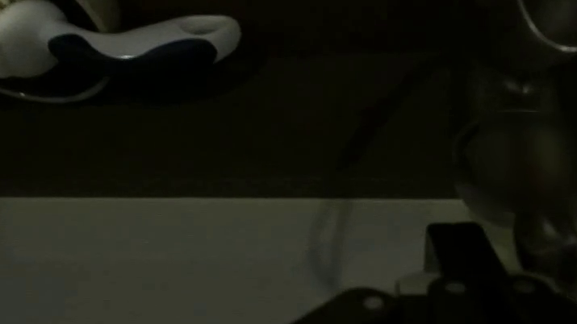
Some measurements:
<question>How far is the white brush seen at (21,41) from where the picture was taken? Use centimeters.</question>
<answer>The white brush seen at (21,41) sits about 35.7 cm away.</answer>
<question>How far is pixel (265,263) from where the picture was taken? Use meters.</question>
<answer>Roughly 0.356 m from the viewpoint.</answer>
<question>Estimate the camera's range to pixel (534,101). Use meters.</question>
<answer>Looks like 0.228 m.</answer>
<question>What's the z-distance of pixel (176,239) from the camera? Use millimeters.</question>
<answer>378 mm or so.</answer>
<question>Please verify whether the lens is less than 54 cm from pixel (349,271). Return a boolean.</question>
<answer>true</answer>
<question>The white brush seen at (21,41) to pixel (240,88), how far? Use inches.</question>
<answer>Estimated: 5.1 in.</answer>
